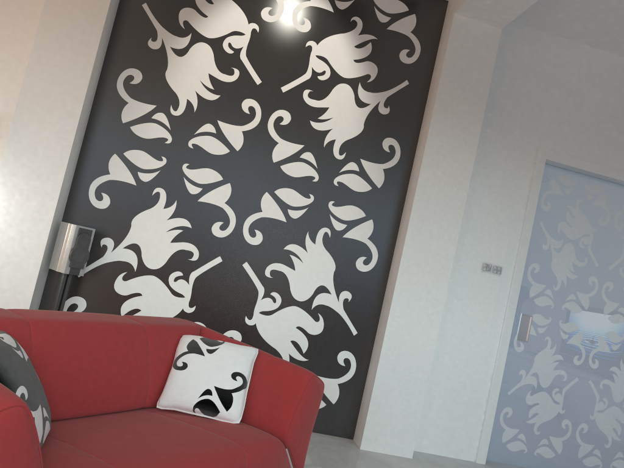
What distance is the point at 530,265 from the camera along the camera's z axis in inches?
175

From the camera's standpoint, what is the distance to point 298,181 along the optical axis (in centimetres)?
406

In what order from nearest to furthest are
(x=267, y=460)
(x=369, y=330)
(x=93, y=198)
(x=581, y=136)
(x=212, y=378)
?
(x=267, y=460), (x=212, y=378), (x=93, y=198), (x=369, y=330), (x=581, y=136)

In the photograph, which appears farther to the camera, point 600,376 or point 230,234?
point 600,376

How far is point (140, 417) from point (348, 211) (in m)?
2.25

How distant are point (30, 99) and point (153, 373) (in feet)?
7.11

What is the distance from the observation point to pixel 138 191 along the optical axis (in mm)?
3864

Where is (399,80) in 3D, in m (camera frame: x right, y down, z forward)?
(0.68, -1.20, 4.22)

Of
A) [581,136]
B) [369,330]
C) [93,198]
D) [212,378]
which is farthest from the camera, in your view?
[581,136]

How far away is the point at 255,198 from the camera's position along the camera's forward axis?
4001mm

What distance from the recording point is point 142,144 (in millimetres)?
3880

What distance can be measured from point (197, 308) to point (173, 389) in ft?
4.63

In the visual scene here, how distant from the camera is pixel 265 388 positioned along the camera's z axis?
8.59 ft

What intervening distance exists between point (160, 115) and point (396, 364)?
2485 mm

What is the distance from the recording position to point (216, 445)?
2.15 meters

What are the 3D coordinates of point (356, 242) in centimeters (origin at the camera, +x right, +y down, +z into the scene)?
(34, 7, 412)

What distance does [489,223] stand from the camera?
4.30 meters

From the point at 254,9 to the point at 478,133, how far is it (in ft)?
6.31

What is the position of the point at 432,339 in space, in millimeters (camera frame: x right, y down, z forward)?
(887, 774, 3982)

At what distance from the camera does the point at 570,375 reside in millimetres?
4472

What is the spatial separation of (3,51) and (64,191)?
3.53 ft

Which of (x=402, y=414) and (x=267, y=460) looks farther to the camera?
(x=402, y=414)

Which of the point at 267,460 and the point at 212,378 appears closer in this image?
the point at 267,460
